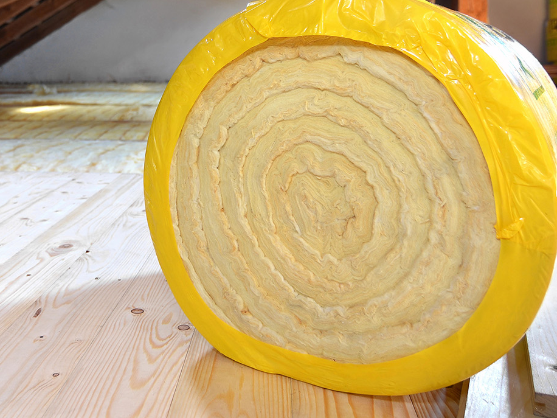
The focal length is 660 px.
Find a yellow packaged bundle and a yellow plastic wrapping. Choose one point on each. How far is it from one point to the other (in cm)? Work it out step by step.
Yellow packaged bundle: pixel (357, 188), depth ≈ 98.0 cm
Yellow plastic wrapping: pixel (494, 123), depth ≈ 90.3 cm
Gap across the image ≈ 19.5 cm
Depth gap = 98.0 - 90.3 = 7.7 cm
Distance = sqrt(gap across the image^2 + depth gap^2) = sqrt(19.5^2 + 7.7^2) = 21.0 cm
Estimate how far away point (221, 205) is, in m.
1.059
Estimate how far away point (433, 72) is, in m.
0.928
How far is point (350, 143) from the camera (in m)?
0.981
